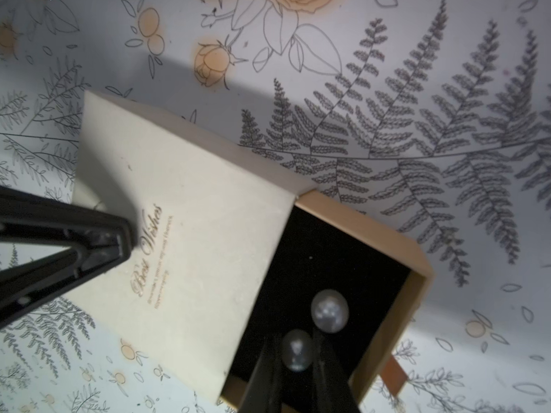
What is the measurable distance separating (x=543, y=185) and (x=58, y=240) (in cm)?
17.0

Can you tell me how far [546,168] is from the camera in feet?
0.261

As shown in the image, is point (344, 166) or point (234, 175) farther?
point (344, 166)

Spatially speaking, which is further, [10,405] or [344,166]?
[10,405]

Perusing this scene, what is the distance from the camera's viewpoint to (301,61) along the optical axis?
0.333 ft

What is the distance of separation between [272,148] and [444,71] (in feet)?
0.240

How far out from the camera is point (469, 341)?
9.8 centimetres

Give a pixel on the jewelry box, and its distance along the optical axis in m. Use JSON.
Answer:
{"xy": [189, 219], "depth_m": 0.091}

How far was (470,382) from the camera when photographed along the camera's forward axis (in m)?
0.101

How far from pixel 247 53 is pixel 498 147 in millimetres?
107

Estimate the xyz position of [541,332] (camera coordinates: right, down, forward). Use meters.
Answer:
(0.107, 0.047, 0.088)

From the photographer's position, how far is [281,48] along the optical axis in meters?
0.103

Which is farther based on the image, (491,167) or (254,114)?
(254,114)

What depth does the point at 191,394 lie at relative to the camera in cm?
15.7

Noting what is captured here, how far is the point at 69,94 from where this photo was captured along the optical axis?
0.146 meters

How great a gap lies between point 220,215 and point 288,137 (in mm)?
47

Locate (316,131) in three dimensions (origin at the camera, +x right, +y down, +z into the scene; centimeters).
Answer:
(1.8, -3.1, 10.4)

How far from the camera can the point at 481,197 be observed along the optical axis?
0.088 m
